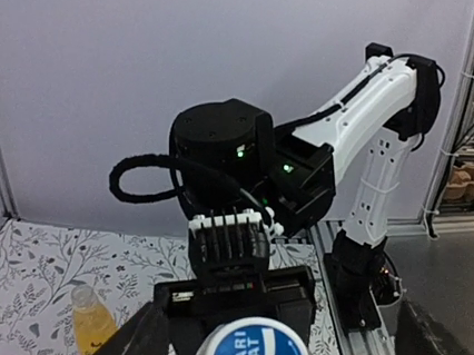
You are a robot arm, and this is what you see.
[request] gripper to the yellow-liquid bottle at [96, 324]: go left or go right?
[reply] left
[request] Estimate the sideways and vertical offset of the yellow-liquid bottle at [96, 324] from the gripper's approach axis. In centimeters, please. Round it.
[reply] left: 21 cm; down: 26 cm
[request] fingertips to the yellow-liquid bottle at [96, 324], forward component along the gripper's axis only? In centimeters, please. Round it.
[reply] roughly 16 cm
